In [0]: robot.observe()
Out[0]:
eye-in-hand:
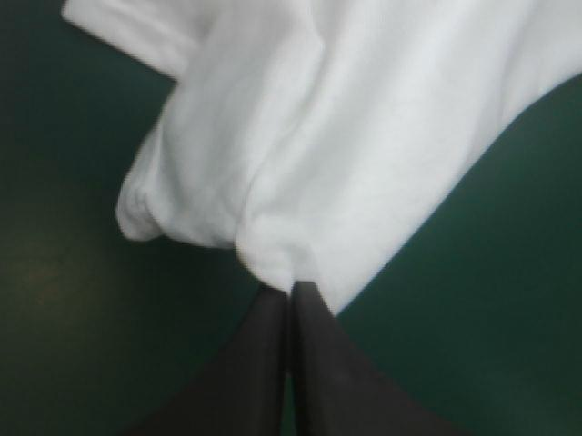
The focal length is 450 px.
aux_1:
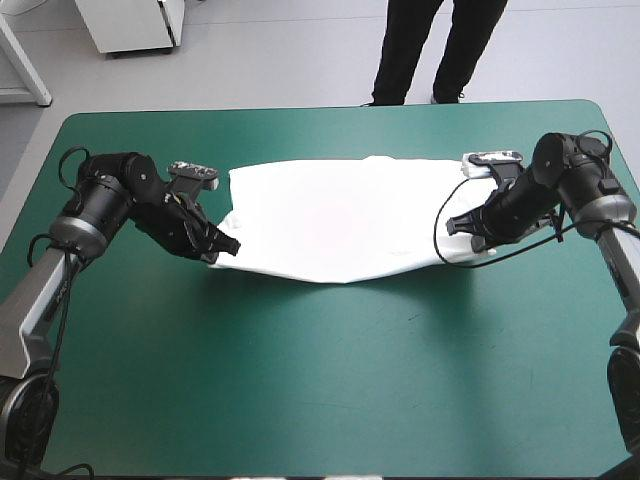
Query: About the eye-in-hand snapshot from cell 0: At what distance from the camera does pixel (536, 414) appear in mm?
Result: 277 mm.
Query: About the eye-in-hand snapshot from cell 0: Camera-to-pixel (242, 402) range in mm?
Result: 66 mm.
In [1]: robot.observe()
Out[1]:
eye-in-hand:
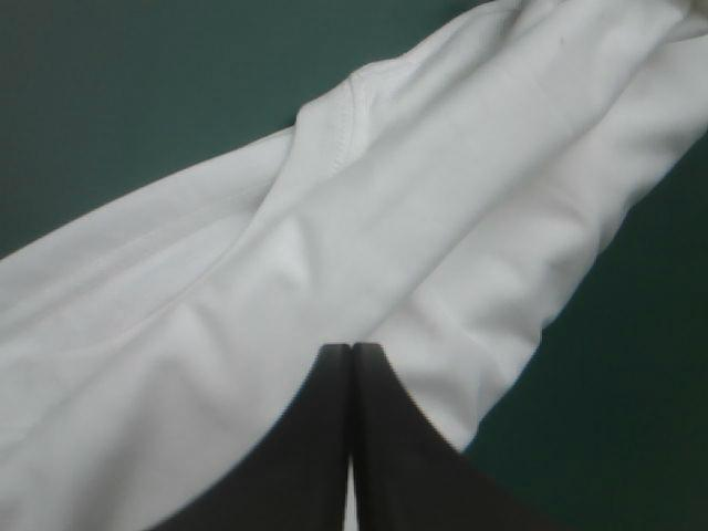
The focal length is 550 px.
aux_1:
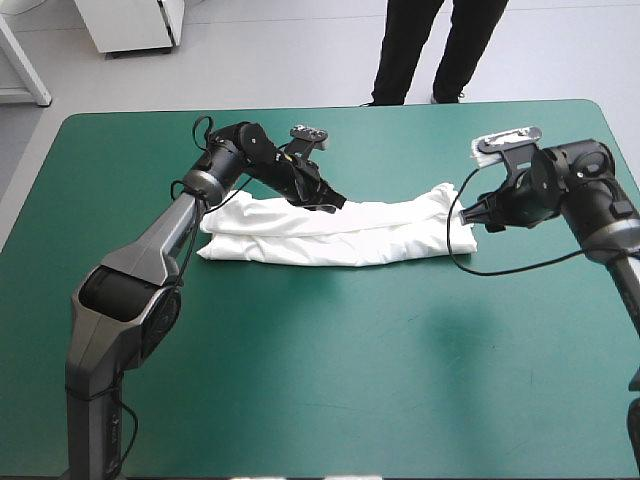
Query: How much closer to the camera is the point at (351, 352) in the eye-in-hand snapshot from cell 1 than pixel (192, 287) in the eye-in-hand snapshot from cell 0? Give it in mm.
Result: 122 mm.
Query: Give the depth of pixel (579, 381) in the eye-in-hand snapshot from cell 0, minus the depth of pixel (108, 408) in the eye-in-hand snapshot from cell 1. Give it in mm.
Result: 103 mm.
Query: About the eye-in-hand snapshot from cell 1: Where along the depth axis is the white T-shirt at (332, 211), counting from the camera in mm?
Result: 215 mm.
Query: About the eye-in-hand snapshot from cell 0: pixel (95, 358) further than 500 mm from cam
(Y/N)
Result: N.
